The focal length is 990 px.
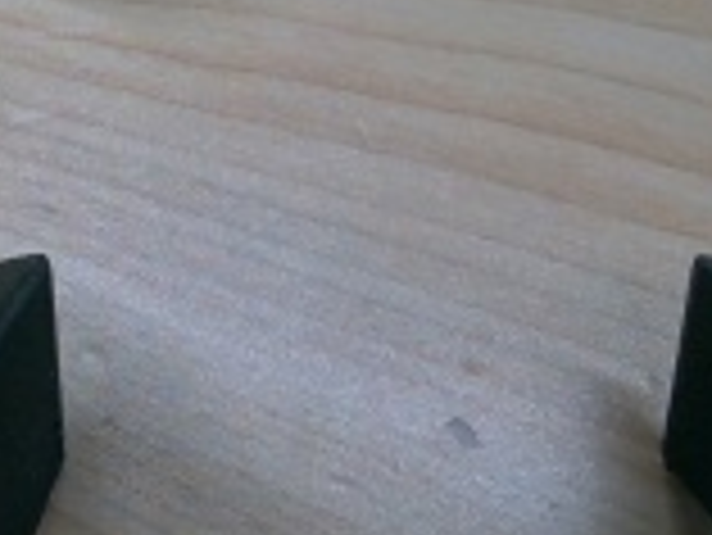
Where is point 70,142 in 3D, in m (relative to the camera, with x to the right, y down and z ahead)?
(-0.036, -0.016, 0.123)

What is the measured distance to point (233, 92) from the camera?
128mm

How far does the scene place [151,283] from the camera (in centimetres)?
11.4

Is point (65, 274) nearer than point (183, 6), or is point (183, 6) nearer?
point (65, 274)

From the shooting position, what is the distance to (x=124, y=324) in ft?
0.363

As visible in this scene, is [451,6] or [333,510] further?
[451,6]

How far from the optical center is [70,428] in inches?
4.10

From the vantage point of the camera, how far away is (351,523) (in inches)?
3.99

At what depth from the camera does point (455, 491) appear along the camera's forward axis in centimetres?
10.4

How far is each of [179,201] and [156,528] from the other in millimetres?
40

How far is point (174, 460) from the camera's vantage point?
0.339 ft

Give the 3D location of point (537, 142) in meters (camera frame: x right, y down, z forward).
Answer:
(0.023, -0.016, 0.127)

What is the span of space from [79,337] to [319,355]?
0.089ft

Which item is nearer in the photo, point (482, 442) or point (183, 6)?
point (482, 442)

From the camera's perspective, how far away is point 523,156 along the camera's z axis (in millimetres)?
126

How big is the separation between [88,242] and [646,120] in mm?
72

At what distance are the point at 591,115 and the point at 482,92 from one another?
0.56 inches

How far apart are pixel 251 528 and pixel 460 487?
0.022 m

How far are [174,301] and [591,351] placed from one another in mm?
48

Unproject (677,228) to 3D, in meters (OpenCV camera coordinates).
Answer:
(0.039, -0.005, 0.122)

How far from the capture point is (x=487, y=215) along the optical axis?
121 millimetres
